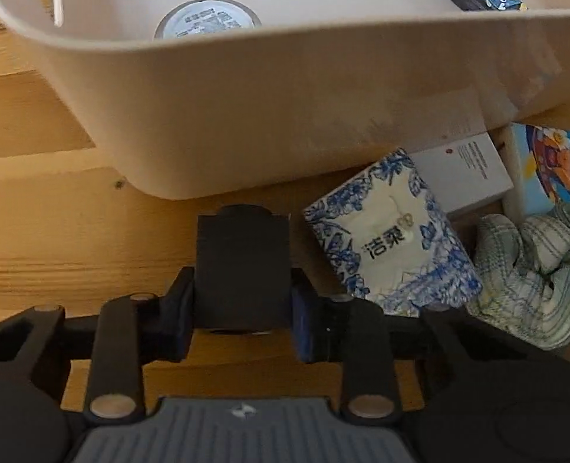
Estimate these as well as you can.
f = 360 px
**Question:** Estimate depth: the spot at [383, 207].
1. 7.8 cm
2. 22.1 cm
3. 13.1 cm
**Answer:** 3

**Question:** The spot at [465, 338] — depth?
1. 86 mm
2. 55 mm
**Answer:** 1

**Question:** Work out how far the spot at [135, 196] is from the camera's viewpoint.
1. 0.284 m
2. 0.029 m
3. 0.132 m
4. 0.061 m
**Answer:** 3

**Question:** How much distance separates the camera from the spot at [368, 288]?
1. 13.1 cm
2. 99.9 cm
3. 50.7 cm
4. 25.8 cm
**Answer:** 1

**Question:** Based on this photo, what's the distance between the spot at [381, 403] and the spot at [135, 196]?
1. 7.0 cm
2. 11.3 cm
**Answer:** 2

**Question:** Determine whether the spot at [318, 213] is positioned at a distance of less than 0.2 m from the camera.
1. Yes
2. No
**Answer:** 1

